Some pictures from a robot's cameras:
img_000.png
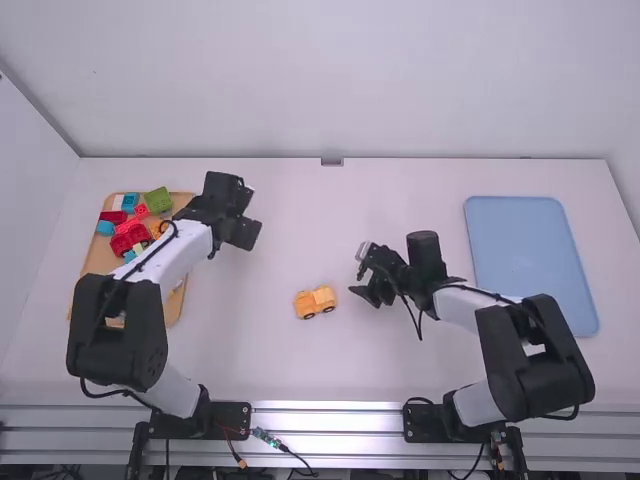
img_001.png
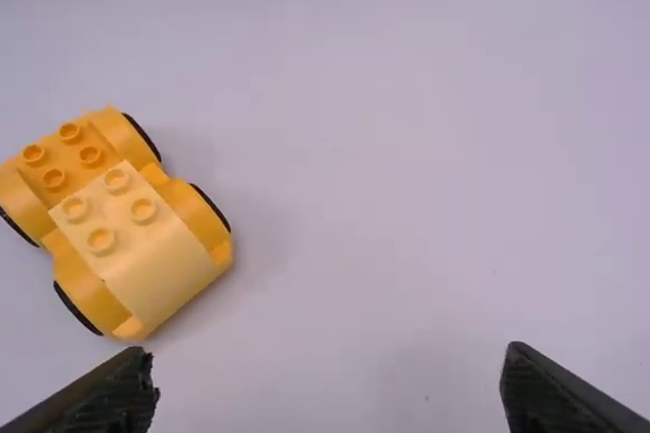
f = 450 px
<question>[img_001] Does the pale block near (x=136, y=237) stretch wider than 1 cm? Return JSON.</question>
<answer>{"answer": true}</answer>
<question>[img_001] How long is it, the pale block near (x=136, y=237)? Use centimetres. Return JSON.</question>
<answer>{"answer_cm": 5.3}</answer>
